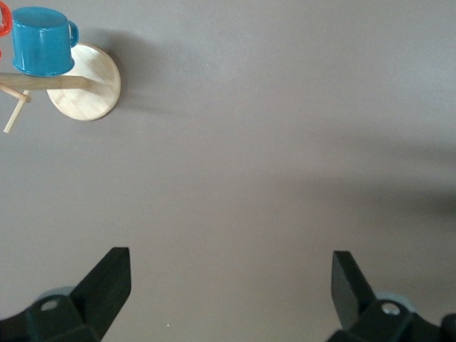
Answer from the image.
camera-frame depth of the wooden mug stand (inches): 23.1
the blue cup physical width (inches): 3.3
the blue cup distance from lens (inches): 17.1
